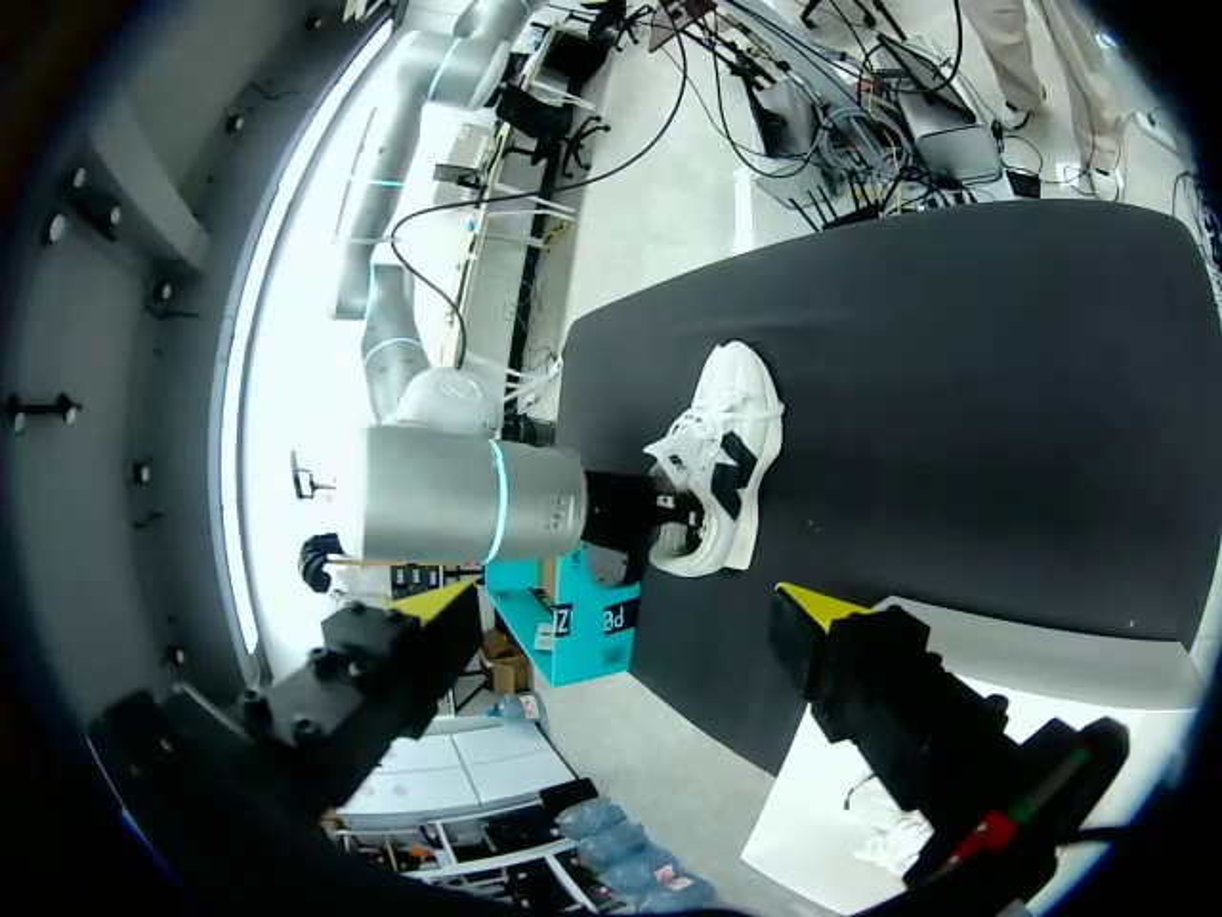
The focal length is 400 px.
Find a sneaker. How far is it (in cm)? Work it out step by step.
Location: (715, 453)
Edge pixels: (680, 573), (739, 342)
Span in the image = sqrt((739 - 680)^2 + (573 - 342)^2) = 238 px
Physical span ≈ 28.1 cm
Depth = focal length * physical span / span in the image = 400 * 28.1 / 238 = 47.2 cm
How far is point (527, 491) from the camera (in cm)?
28.1
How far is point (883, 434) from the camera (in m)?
0.343
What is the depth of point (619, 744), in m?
1.944
